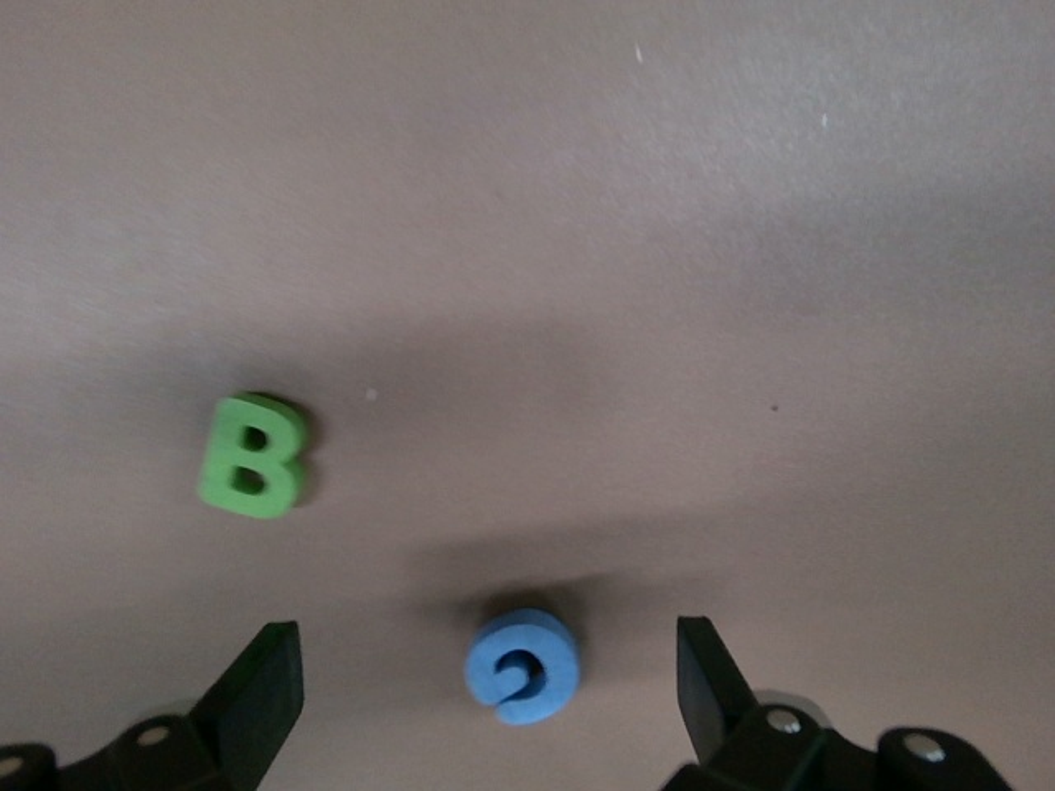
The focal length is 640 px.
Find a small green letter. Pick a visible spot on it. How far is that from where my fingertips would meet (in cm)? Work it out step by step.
Where the fingertips would meet: at (489, 630), depth ≈ 16.4 cm
Small green letter: at (251, 470), depth ≈ 17.6 cm
Ahead = object depth - fingertip depth = 17.6 - 16.4 = 1.2 cm
Right of the fingertips ≈ -6.7 cm
Down from the fingertips ≈ -4.0 cm
Straight-line distance = √(ahead² + right² + down²) = √(1.2² + (-6.7)² + (-4.0)²) = 7.9 cm
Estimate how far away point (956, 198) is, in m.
0.161
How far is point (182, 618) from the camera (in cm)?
18.7
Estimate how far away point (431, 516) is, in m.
0.180
